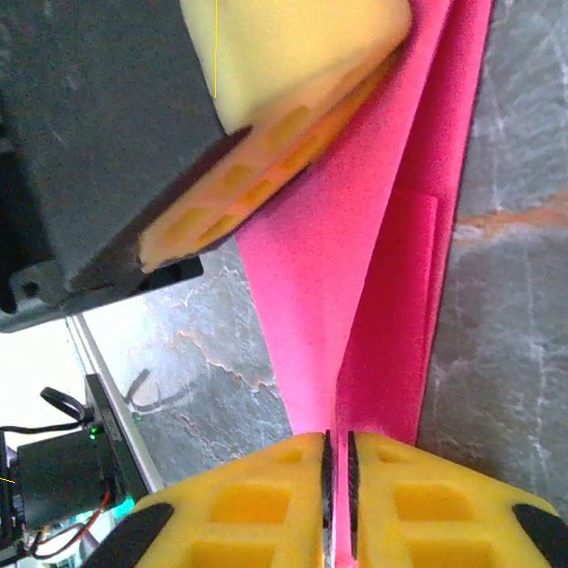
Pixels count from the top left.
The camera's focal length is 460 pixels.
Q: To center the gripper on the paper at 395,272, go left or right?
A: right
